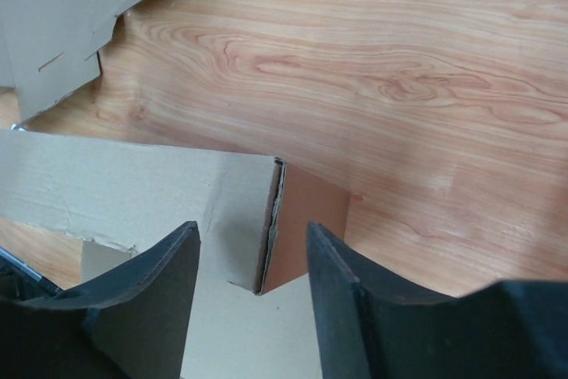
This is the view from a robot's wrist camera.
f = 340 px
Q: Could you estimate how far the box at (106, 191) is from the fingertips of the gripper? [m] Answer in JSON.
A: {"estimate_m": 0.089}
